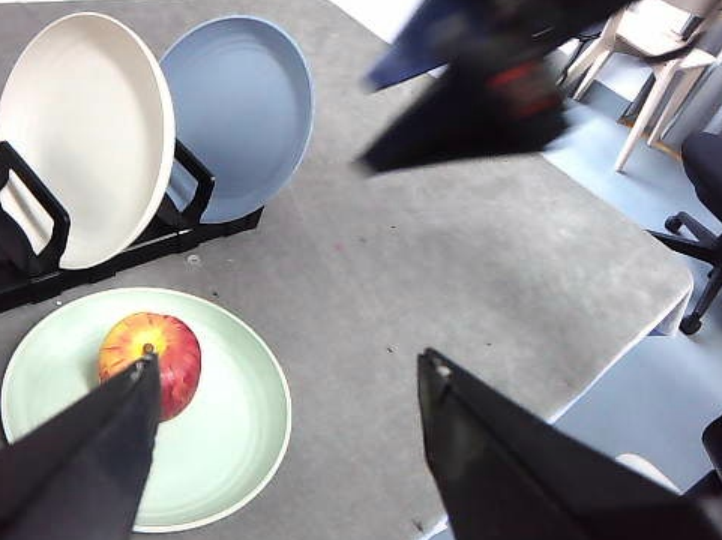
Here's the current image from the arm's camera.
Prompt: To line up with the green plate at (216, 453), should the gripper sidestep left or right?
Response: left

Prompt: Keeping the gripper still, would the apple need to go left to be in line with it? Answer yes or no.
Response: no

Prompt: In screen terms, is the apple up or down from the green plate at (216, 453)?
Response: up

